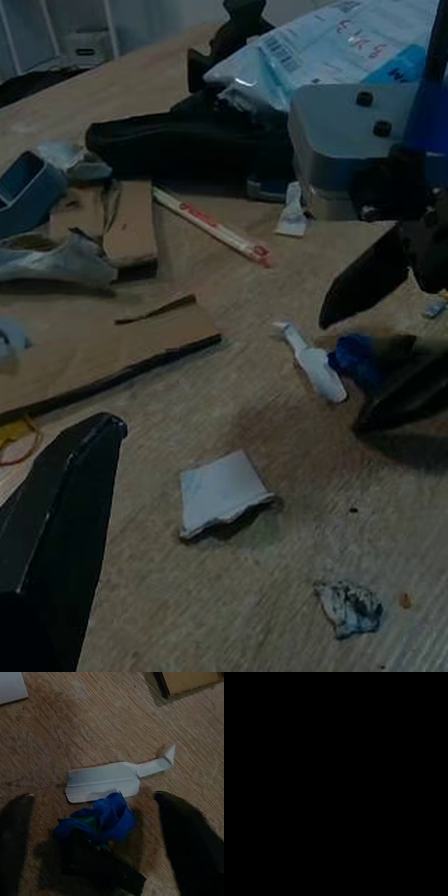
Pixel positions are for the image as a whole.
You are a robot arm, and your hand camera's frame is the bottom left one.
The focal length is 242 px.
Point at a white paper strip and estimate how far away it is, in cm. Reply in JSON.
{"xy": [112, 779], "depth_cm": 12.0}
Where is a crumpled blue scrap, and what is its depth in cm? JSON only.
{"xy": [101, 816], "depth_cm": 10.4}
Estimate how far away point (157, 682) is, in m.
0.135
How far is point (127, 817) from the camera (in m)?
0.103
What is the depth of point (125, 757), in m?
0.126
